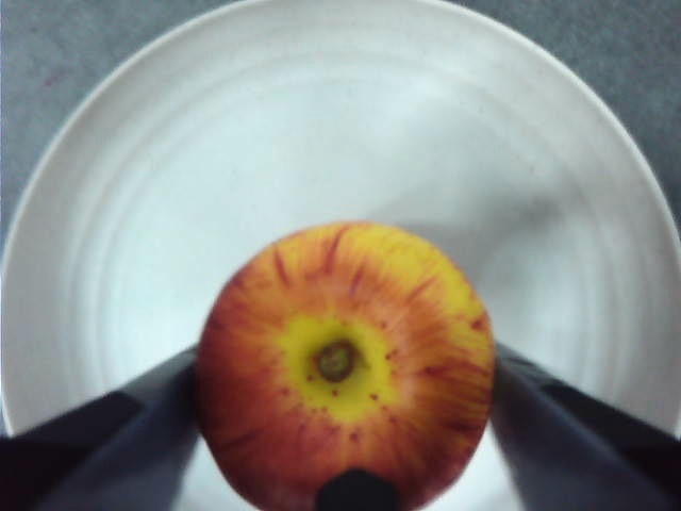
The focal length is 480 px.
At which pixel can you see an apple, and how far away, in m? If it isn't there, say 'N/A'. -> <346, 361>, 0.100 m
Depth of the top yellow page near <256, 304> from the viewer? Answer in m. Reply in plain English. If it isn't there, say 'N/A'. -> N/A
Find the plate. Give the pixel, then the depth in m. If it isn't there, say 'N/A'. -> <319, 128>, 0.169 m
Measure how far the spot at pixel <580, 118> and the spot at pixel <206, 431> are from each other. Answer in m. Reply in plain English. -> About 0.128 m.
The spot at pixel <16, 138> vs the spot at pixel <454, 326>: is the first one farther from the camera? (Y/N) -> Y
